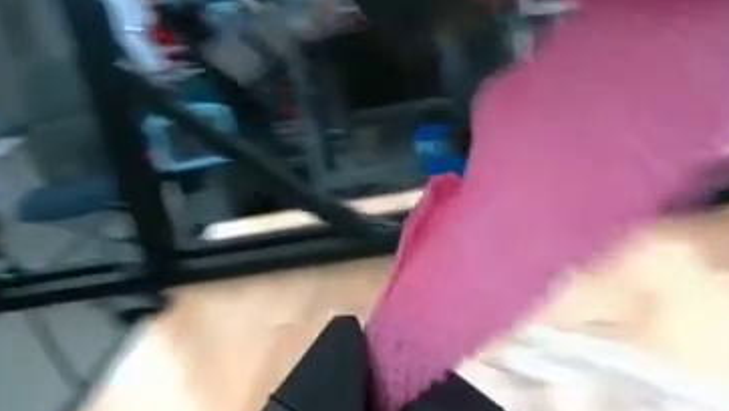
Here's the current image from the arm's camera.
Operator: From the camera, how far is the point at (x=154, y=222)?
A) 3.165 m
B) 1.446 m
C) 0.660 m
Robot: C
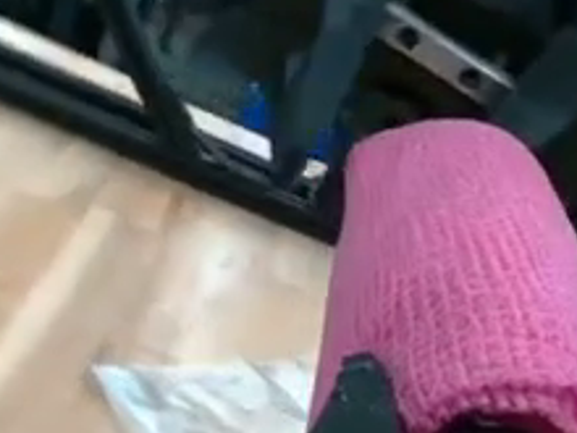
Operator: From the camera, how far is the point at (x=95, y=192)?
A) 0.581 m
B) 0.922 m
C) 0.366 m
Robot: A
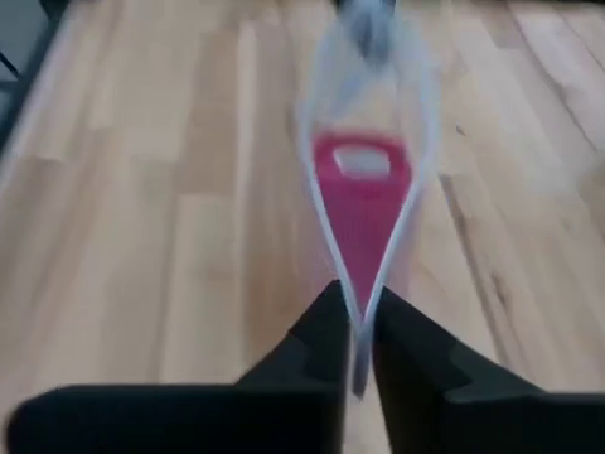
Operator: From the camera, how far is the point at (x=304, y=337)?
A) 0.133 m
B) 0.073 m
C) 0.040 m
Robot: B
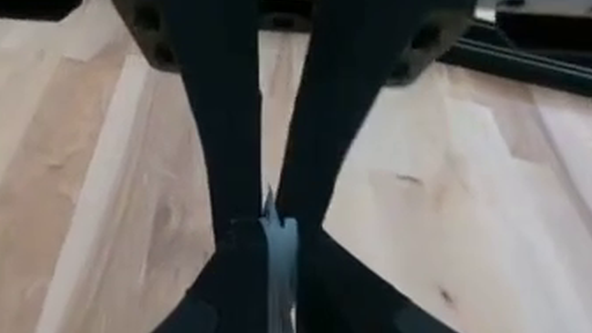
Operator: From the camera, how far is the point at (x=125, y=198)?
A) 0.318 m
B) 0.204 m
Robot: A
